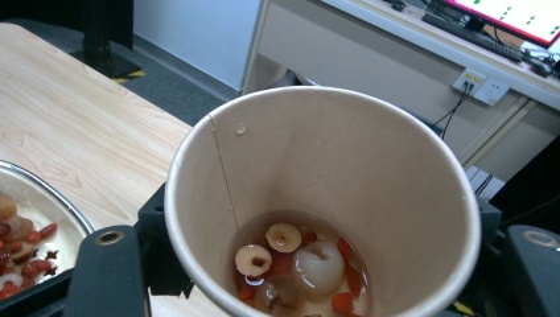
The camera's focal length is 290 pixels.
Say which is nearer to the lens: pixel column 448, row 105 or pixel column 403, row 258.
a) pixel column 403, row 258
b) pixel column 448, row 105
a
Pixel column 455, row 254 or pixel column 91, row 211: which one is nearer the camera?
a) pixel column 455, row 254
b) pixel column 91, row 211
a
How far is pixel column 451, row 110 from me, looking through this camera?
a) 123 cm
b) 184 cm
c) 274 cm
a
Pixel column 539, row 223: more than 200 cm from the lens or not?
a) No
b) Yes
a
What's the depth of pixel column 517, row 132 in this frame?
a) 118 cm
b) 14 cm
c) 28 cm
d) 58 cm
a
